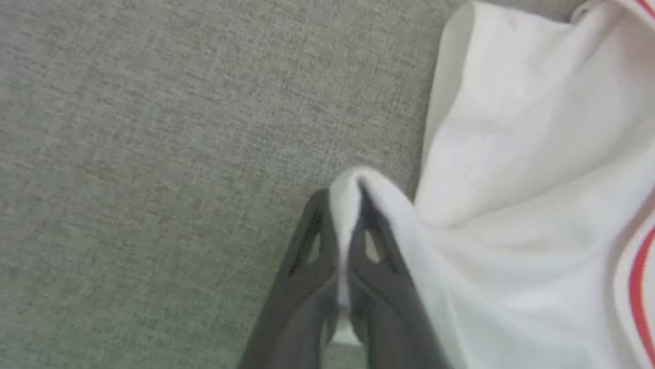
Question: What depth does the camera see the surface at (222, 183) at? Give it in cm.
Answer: 12 cm

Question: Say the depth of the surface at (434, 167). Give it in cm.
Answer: 12 cm

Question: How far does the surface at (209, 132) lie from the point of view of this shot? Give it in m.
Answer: 0.12 m

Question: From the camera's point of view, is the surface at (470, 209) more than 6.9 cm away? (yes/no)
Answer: Yes

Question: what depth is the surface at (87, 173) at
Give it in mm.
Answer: 112 mm

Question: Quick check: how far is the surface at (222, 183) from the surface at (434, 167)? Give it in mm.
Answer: 55 mm

